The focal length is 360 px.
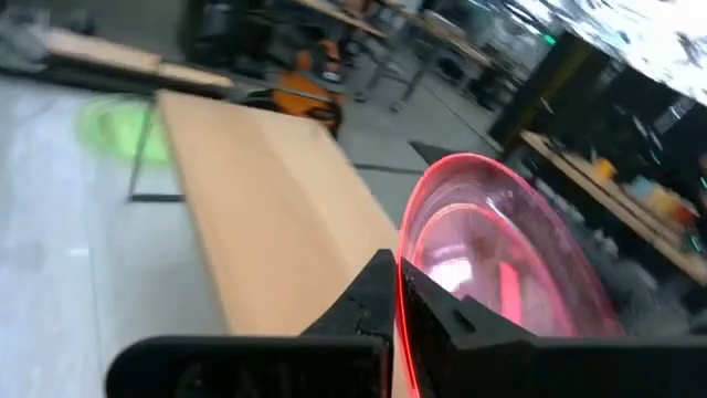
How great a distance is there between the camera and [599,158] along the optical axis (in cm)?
255.8

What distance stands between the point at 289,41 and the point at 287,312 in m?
3.11

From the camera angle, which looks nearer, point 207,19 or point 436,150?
point 207,19

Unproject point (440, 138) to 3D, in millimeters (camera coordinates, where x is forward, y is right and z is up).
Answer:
(3740, 897, 641)

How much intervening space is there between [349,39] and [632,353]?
381.6cm

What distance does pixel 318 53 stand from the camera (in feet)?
7.28

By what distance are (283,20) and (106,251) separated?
2911 millimetres

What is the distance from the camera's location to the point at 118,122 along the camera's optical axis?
0.48 metres

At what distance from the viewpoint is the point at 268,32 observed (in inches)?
99.55

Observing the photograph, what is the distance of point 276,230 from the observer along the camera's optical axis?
10.66 inches

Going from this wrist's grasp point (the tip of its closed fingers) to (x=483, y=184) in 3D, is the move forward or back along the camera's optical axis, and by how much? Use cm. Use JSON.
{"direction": "forward", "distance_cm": 4.8}

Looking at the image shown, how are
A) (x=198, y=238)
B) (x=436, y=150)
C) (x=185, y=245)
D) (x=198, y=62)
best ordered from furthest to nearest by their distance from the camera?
(x=436, y=150)
(x=198, y=62)
(x=185, y=245)
(x=198, y=238)

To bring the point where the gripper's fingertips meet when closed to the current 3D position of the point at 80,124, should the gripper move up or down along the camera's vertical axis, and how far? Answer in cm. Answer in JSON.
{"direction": "up", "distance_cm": 11.4}

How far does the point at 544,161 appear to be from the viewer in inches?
94.41

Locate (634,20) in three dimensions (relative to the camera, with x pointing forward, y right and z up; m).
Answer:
(2.989, 2.361, 1.513)

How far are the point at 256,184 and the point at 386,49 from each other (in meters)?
3.35

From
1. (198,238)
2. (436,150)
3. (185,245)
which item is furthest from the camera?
(436,150)

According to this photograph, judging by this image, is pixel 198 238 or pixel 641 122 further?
pixel 641 122

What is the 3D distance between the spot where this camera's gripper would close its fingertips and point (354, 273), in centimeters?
17.0

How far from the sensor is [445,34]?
3452 millimetres

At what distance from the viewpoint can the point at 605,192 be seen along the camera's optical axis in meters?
2.06

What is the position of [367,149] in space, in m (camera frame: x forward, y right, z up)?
(2.685, 0.097, 0.377)

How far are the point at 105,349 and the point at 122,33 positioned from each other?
98.01 inches

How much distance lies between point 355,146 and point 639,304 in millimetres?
1983

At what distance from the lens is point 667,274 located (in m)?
2.26

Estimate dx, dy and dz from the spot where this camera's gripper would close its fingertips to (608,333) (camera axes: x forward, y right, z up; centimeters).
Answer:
(3.8, 9.5, -3.7)
